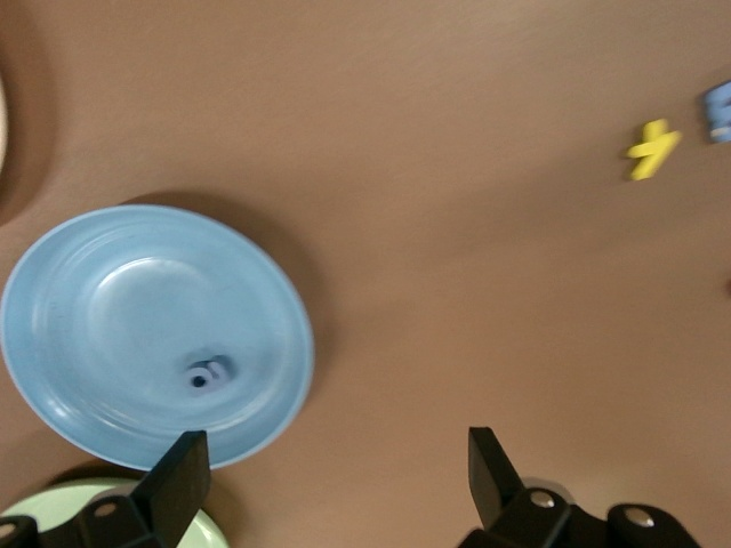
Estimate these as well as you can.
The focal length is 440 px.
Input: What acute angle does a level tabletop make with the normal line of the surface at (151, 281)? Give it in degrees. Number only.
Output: 89
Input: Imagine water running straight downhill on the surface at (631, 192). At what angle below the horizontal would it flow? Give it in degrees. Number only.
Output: 0
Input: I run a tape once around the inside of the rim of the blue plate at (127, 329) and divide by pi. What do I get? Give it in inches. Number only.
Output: 7.4
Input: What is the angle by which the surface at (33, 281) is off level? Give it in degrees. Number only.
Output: 49
